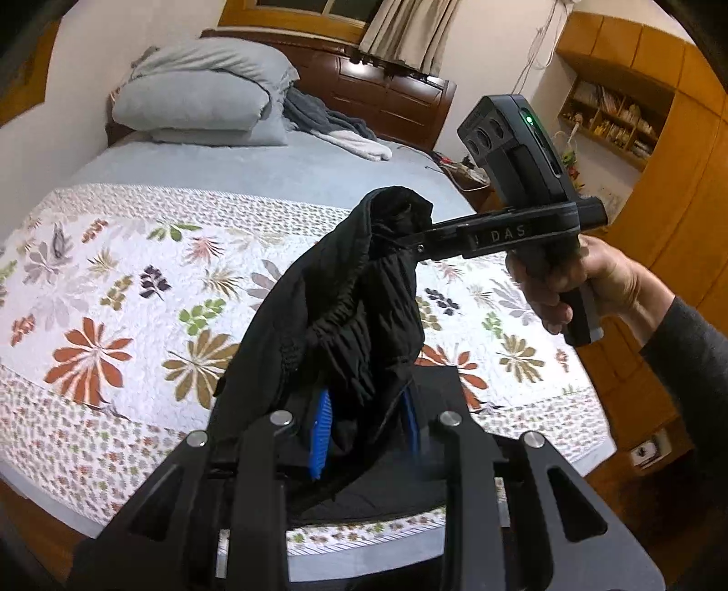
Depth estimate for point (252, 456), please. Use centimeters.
Roughly 6.6 cm.
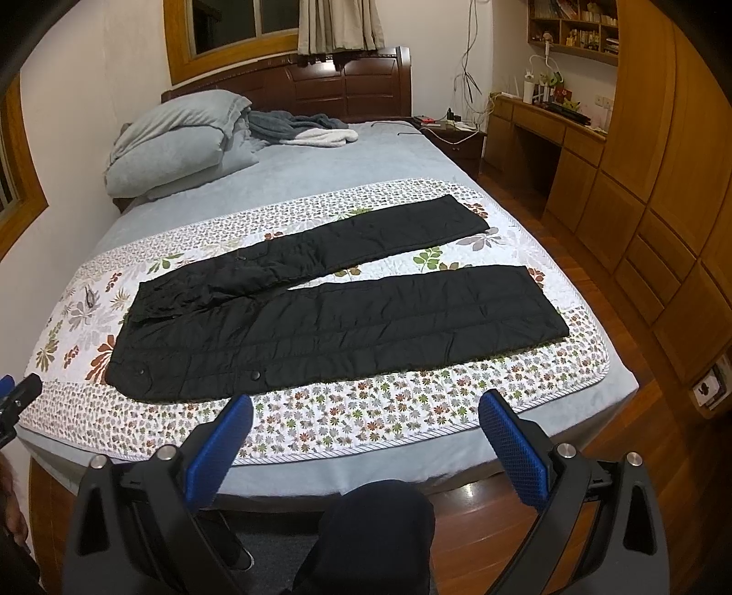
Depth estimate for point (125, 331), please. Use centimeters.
Roughly 52.6 cm.
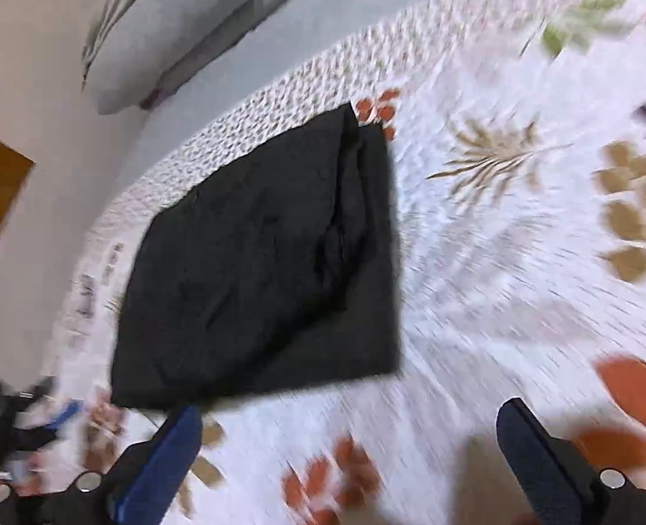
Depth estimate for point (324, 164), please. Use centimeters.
Roughly 24.5 cm.
